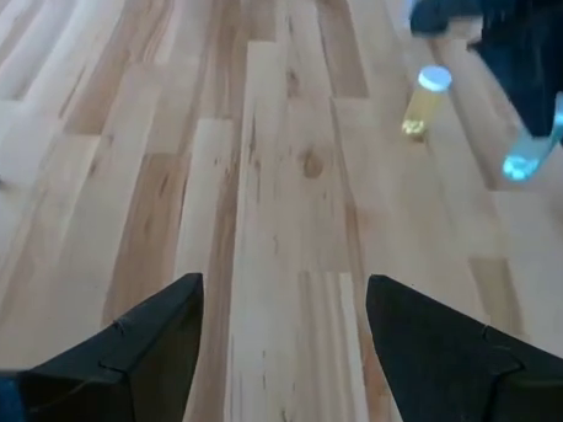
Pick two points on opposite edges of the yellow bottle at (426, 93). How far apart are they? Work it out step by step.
Physical size ≈ 6.8 cm
Endpoints: (407, 134), (440, 67)
Size in pixels = √((440 − 407)² + (134 − 67)²) = 75 px
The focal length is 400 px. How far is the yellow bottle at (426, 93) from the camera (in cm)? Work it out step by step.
Depth = focal length × physical size / size in pixels = 400 × 6.8 / 75 = 36.3 cm
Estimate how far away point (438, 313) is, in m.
0.081
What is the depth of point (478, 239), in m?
0.322
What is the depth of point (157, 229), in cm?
31.6
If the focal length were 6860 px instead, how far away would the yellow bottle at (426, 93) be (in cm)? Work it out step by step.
Depth = focal length × physical size / size in pixels = 6860 × 6.8 / 75 = 622.0 cm
